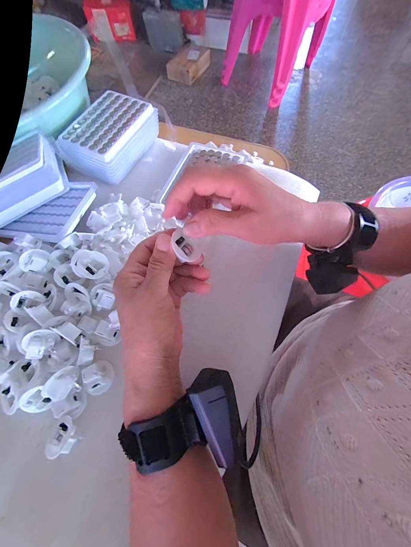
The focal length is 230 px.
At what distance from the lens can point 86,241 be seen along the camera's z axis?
0.295m

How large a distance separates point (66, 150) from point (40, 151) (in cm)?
5.7

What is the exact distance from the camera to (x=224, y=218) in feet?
0.643

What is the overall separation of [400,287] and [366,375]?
0.086m

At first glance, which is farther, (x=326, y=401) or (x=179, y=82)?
(x=179, y=82)

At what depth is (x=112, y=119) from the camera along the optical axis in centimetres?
33.9

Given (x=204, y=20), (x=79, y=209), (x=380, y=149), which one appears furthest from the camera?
(x=204, y=20)

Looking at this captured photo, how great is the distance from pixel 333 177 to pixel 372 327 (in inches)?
52.19

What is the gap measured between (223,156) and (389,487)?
379mm

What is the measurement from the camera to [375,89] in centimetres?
153.3

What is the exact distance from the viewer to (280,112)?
1462 millimetres

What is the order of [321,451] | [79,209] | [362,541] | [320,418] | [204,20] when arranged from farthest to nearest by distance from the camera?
[204,20] → [79,209] → [320,418] → [321,451] → [362,541]

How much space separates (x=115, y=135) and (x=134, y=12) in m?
2.148

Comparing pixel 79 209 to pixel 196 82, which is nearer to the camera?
pixel 79 209

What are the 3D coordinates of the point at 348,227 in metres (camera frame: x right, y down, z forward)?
(0.140, -0.044, 0.227)

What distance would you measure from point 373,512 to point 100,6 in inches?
106.74

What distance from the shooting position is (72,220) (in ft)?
0.973

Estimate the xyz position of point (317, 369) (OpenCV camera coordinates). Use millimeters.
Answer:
(117, 101, 243)

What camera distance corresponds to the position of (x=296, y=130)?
141.0 centimetres

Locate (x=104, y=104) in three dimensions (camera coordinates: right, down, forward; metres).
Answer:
(-0.152, -0.254, 0.351)

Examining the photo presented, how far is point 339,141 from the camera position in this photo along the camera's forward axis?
1.363 meters

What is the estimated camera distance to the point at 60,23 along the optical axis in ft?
1.244

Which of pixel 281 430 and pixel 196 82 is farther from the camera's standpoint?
pixel 196 82
